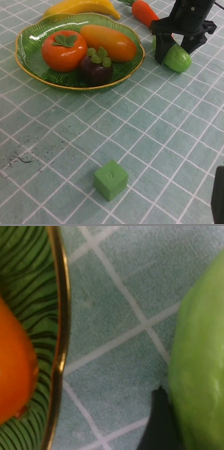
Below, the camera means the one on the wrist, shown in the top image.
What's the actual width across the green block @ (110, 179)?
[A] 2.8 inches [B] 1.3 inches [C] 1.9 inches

C

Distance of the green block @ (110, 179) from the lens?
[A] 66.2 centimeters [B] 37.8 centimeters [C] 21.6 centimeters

B

